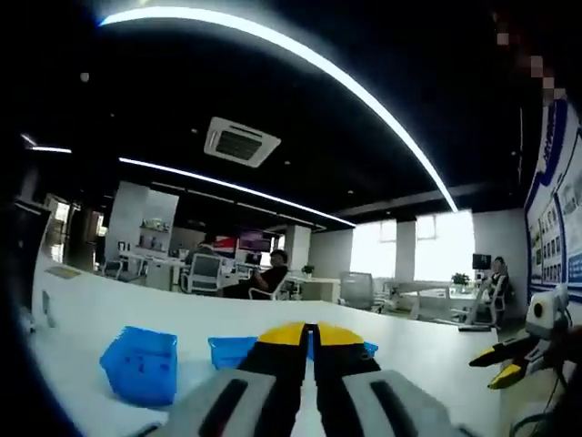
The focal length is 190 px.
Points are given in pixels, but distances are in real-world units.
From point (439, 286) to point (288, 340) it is 474.7 cm.
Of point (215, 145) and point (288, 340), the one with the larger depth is point (215, 145).
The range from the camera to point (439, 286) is 349.5 cm.
